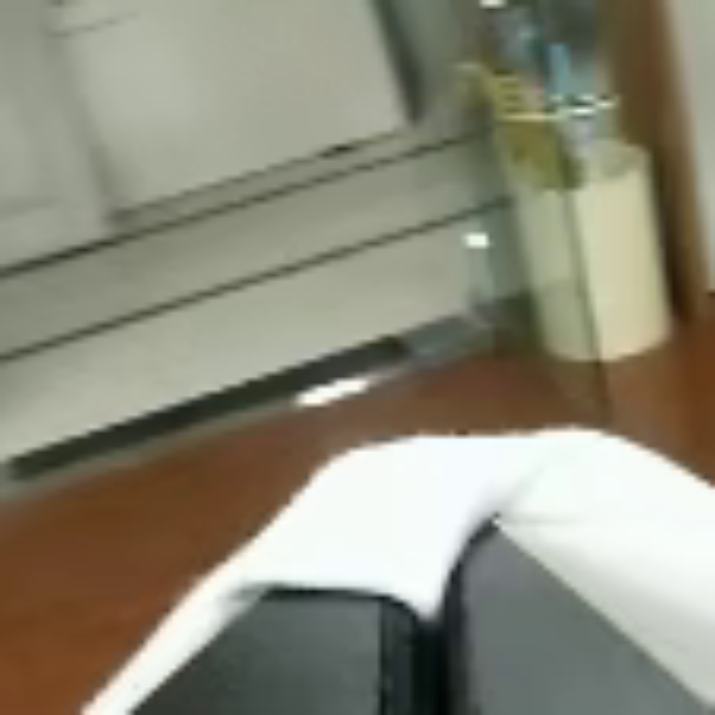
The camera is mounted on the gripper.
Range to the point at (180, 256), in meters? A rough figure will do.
approx. 2.33m

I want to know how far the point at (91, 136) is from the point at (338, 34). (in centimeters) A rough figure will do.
approx. 39cm

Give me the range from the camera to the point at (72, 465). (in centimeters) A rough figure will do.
approx. 242cm

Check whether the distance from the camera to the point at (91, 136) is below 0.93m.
no

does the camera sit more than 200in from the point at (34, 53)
no

